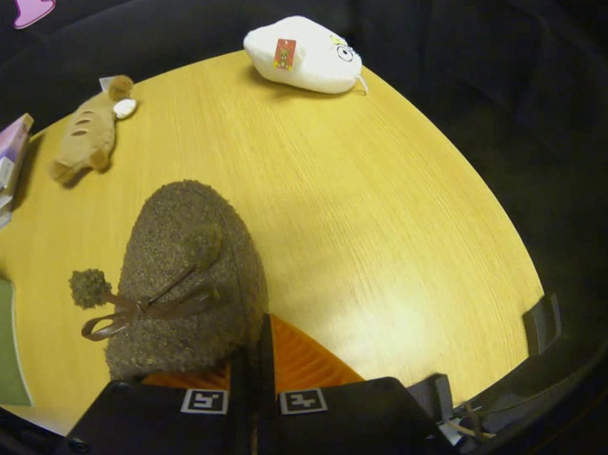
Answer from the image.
- Answer this for the image: the brown ribbon bow located at (140, 309) closer to the camera than the surface at (235, 80)? Yes or no?
- yes
- Depth to the small pompom located at (90, 286), please. Reply in plain English.
- Close to 24.2 cm.
- Depth estimate for the table located at (349, 216), please. Reply in plain English.
- The camera is 27.6 cm from the table located at (349, 216).
